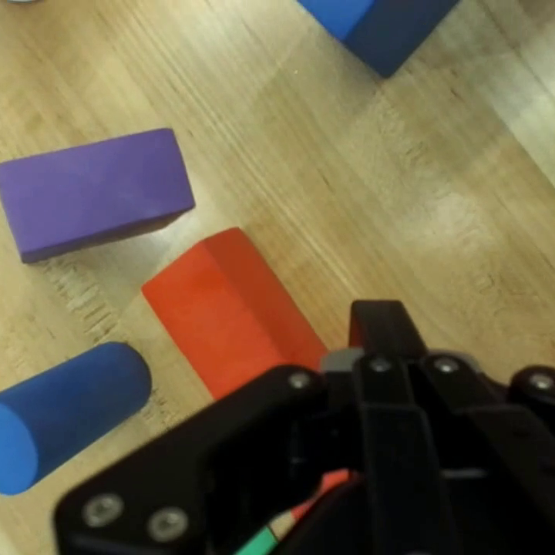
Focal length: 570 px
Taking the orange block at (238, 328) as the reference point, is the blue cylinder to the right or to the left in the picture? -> left
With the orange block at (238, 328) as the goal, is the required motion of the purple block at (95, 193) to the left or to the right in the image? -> right
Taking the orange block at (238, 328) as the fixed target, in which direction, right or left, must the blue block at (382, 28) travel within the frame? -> left
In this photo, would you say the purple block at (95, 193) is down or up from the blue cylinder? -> up
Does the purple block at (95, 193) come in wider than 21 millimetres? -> yes
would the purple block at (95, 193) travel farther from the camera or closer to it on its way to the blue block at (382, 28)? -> closer
